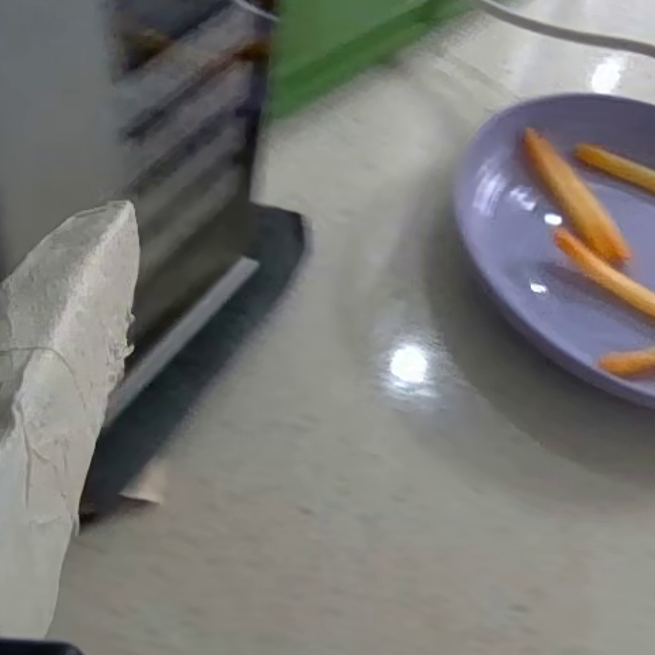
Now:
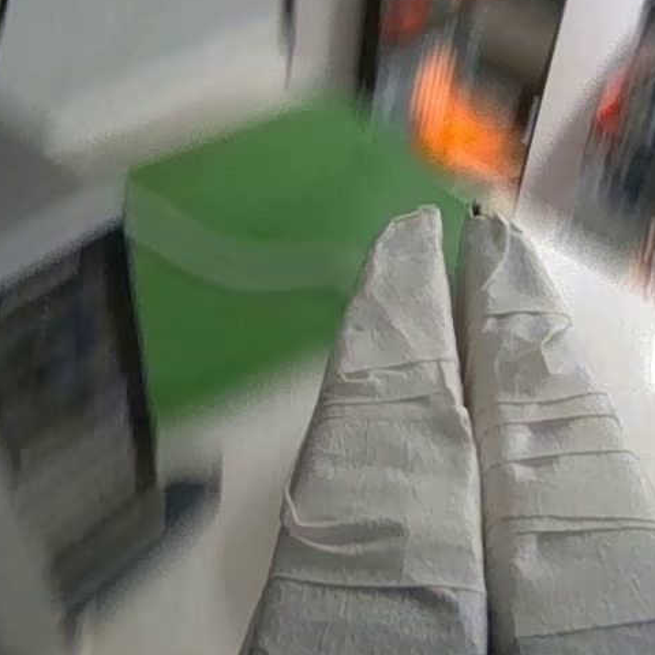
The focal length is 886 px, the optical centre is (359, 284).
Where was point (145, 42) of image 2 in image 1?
out of view
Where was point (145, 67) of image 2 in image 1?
out of view
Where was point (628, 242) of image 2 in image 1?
out of view
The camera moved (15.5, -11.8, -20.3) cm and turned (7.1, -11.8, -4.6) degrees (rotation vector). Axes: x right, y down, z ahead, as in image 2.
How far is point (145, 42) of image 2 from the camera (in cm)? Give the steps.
Same point in image 1: out of view, so can't triangulate
Estimated depth ~ 84.4 cm
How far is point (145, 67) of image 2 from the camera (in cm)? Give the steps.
Same point in image 1: out of view, so can't triangulate
Estimated depth ~ 86.2 cm
